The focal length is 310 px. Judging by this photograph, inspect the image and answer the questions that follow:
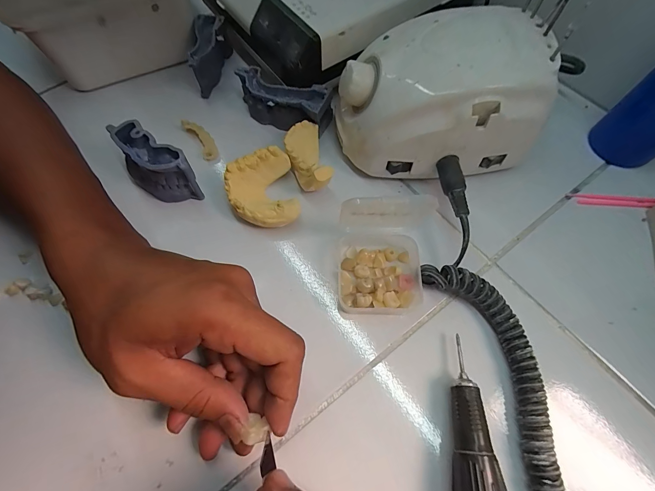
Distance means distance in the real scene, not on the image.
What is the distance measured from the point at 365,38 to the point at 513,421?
0.963ft

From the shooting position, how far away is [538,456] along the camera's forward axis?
178 mm

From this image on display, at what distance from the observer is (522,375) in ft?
0.640

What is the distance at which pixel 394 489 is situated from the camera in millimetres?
178

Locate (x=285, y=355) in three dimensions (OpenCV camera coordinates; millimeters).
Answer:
(-22, 56, 159)

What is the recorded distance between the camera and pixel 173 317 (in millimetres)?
147

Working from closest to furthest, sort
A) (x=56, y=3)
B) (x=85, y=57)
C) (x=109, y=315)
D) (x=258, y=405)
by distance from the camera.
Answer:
(x=109, y=315), (x=258, y=405), (x=56, y=3), (x=85, y=57)

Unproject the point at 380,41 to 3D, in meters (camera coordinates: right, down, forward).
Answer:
(0.039, -0.152, 0.235)

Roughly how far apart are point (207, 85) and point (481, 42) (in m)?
0.231

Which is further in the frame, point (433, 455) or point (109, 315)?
point (433, 455)

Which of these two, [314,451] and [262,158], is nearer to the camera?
[314,451]

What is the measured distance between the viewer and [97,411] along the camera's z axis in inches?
7.68

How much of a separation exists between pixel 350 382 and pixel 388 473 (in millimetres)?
52

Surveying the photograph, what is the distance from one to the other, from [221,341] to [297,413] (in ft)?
0.264

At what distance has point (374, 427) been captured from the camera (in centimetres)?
19.5

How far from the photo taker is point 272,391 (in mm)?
163

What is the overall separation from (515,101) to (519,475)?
22.6 centimetres

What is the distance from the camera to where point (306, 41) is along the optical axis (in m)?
0.237

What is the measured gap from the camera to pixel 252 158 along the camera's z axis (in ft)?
0.797

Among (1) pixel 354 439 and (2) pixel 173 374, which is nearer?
(2) pixel 173 374

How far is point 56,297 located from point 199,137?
16.7 centimetres

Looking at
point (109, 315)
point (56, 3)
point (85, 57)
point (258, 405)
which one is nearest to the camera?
point (109, 315)

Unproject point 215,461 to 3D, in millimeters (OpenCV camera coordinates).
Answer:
(-67, 129, 184)
